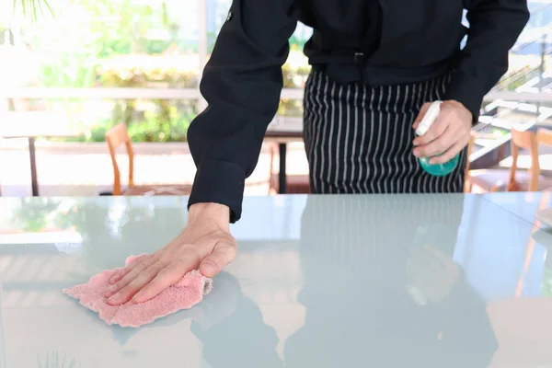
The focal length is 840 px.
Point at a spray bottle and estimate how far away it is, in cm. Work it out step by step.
Pixel: (423, 131)
Endpoints: (430, 106), (440, 176)
Apparent size = sqrt((440 - 430)^2 + (176 - 106)^2) = 71 px
Physical size ≈ 17.2 cm
Distance from the camera = focal length * physical size / apparent size = 840 * 17.2 / 71 = 203.5 cm
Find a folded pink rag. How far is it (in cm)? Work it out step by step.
Pixel: (145, 309)
Endpoints: (64, 293), (210, 291)
Apparent size = sqrt((210 - 64)^2 + (293 - 291)^2) = 146 px
Physical size ≈ 24.5 cm
Distance from the camera = focal length * physical size / apparent size = 840 * 24.5 / 146 = 141.0 cm
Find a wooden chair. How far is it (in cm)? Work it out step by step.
Pixel: (132, 189)
Endpoints: (106, 133), (161, 194)
Apparent size = sqrt((161 - 106)^2 + (194 - 133)^2) = 82 px
Physical size ≈ 43.2 cm
Distance from the camera = focal length * physical size / apparent size = 840 * 43.2 / 82 = 442.5 cm
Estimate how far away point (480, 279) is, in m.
1.534
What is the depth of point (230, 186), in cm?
173.0
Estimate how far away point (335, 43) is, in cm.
229.9
